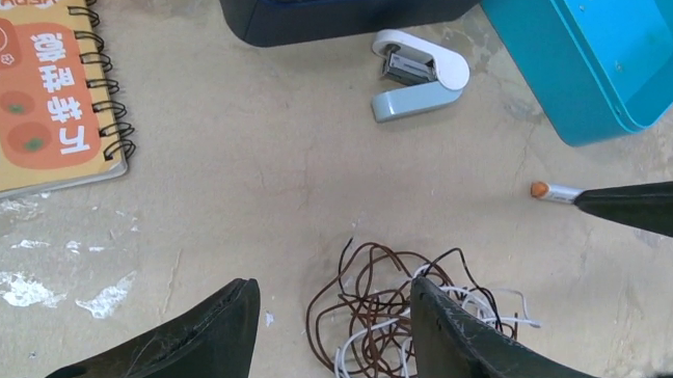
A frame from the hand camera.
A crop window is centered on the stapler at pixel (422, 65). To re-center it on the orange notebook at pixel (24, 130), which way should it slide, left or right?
left

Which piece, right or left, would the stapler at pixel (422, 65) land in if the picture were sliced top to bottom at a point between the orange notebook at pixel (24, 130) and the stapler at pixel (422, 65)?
right

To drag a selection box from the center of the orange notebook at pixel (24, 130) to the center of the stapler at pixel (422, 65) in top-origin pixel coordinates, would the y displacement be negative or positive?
negative

